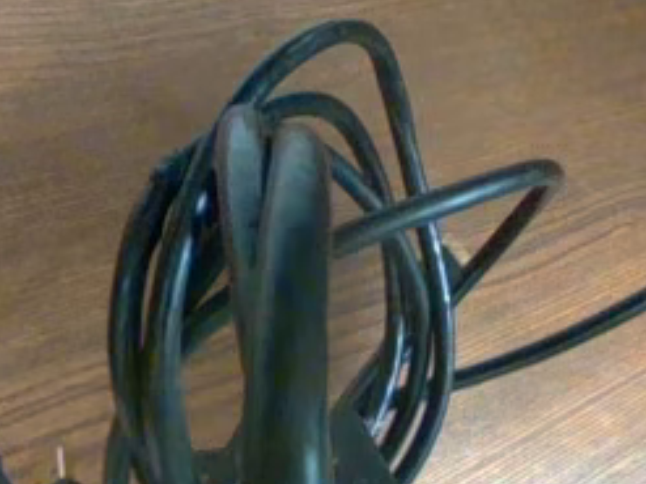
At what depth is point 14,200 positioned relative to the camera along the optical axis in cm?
35.5

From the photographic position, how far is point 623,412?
17.53 inches

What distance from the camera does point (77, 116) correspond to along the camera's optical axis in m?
0.383

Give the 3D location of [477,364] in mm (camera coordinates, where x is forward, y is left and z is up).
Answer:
(417, -74, -58)

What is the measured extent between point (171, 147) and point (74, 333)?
0.330 ft

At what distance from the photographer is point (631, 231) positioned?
50.6cm

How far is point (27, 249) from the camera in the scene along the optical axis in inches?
13.72

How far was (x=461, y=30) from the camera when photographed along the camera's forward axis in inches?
20.45

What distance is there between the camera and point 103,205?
37.1cm

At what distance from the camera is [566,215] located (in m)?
0.488

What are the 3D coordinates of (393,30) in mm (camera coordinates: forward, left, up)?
(495, -42, 126)

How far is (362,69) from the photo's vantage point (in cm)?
47.0

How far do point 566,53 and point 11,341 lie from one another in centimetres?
39.3

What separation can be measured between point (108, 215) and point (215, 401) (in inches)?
3.62

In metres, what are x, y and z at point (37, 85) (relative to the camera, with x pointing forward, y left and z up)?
(0.382, 0.130, 0.072)

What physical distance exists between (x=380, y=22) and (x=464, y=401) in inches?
8.78

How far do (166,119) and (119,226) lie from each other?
0.206 feet
